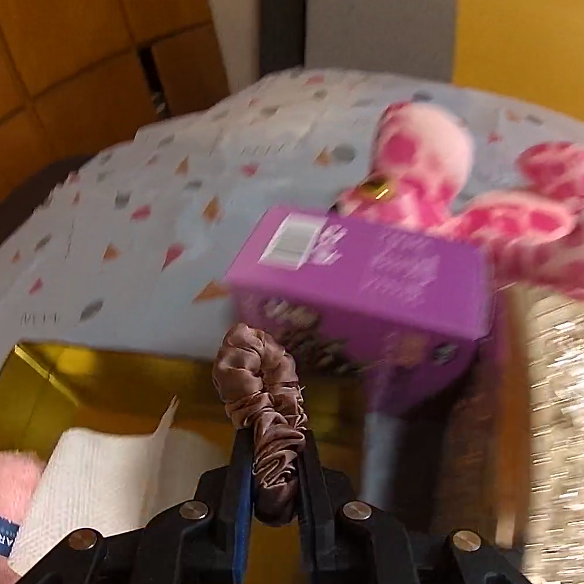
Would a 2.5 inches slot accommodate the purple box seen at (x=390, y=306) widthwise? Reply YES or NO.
NO

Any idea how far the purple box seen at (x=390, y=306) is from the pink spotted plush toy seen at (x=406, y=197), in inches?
About 4.0 inches.

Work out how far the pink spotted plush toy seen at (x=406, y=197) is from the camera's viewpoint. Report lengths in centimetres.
Approximately 20.0 centimetres.

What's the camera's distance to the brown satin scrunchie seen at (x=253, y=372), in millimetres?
About 121 millimetres from the camera.

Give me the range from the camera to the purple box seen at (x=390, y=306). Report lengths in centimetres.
The camera is 14.1 centimetres from the purple box seen at (x=390, y=306).

